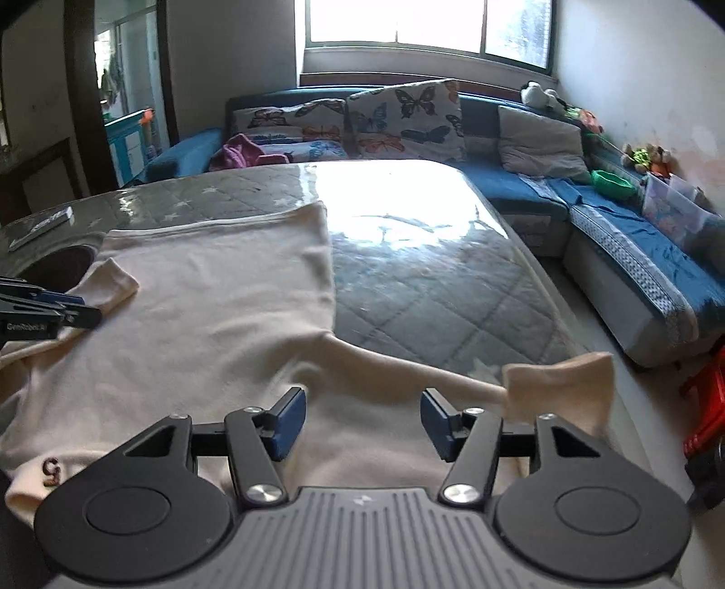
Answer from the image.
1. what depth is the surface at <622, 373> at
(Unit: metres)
Approx. 1.02 m
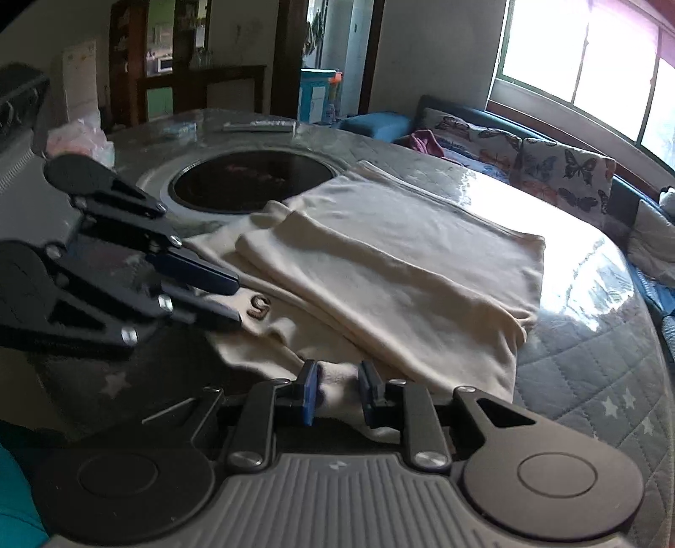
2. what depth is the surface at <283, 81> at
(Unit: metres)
Approx. 2.13 m
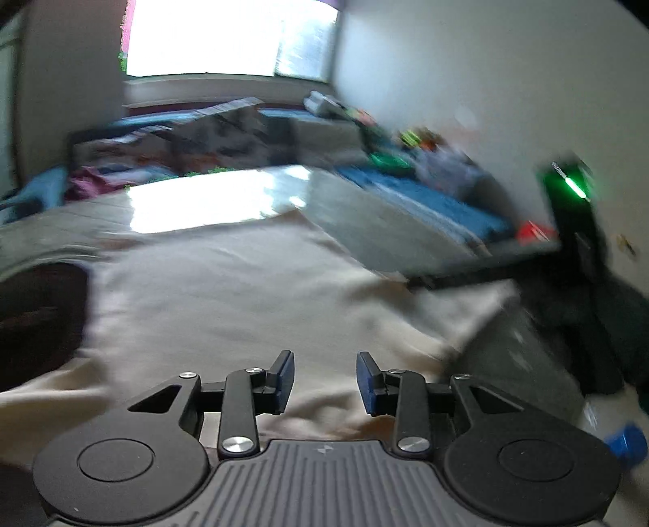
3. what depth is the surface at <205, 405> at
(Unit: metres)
Approx. 0.09 m
